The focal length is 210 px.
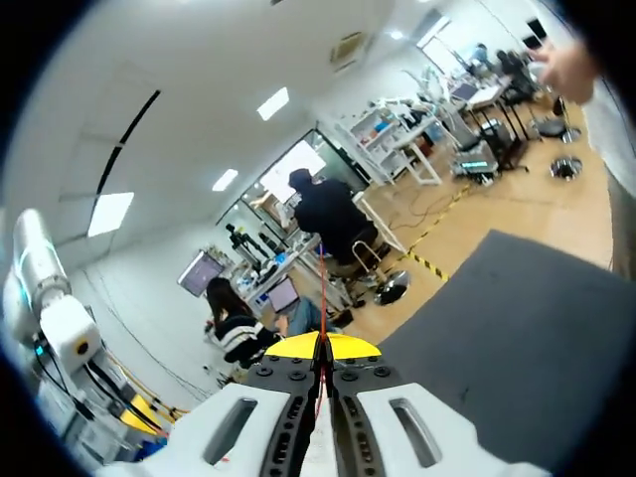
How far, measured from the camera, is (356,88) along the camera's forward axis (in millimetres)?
3660

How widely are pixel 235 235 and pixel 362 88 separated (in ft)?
13.622

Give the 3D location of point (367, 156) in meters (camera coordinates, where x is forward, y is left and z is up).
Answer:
(4.190, -0.945, 1.877)

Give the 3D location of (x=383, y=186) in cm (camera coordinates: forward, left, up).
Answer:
(446.7, -134.2, 128.5)

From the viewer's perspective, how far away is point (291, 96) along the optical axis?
121.50 inches

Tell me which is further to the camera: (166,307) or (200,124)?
(166,307)

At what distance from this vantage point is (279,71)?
2.123m

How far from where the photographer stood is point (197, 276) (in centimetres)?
217.3

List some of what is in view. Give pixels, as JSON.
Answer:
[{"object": "tape", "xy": [350, 347]}]

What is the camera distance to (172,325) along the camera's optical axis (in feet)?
7.364

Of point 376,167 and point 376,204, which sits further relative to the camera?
point 376,167

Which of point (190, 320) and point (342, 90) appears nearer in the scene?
point (190, 320)

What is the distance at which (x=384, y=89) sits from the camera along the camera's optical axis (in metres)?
3.639

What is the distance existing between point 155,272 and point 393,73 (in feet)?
20.756

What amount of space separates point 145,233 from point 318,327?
3449mm

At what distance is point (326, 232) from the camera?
4.786 ft

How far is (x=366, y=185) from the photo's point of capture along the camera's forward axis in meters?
5.579

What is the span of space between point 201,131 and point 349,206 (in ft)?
7.400
